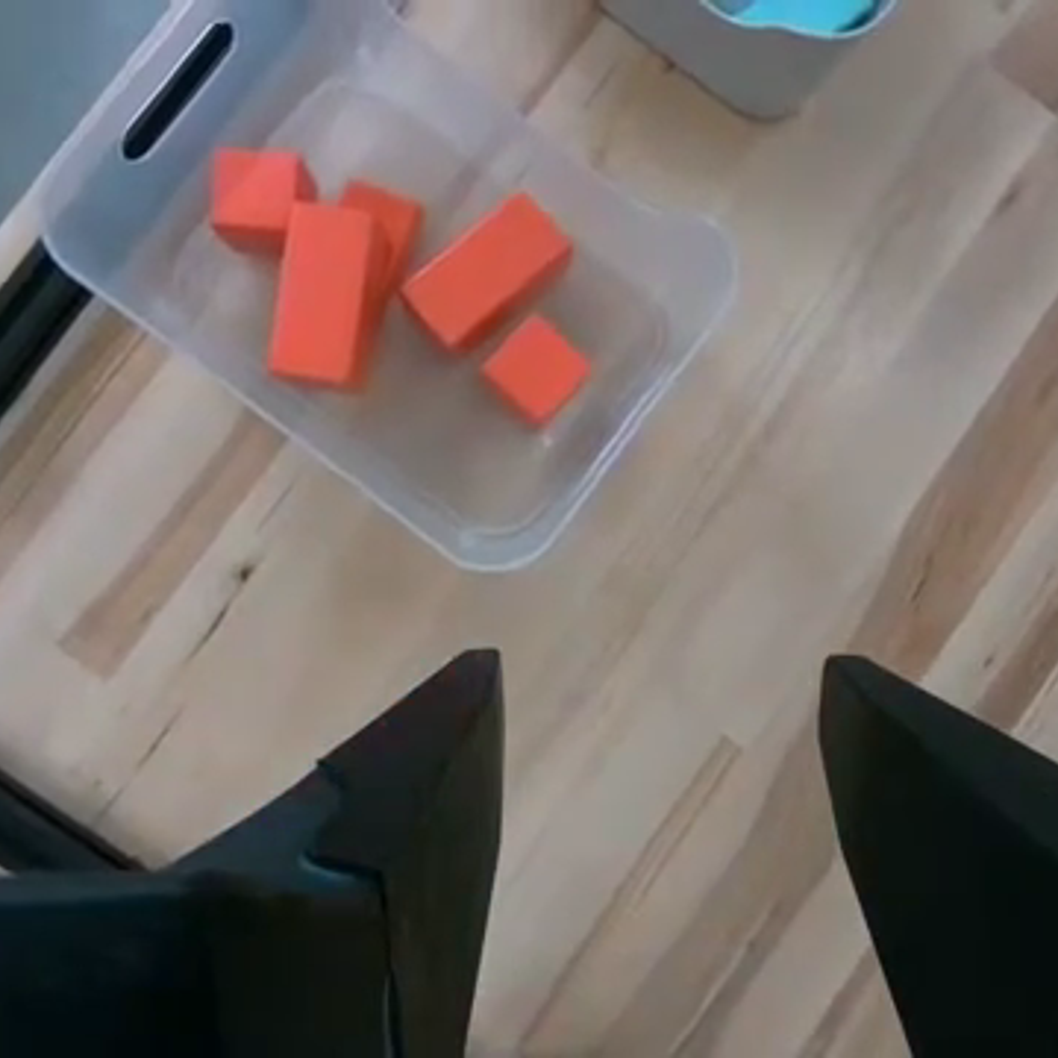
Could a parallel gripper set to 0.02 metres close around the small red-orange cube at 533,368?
Nope
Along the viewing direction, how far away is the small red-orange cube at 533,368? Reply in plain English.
Maybe 0.354 metres.
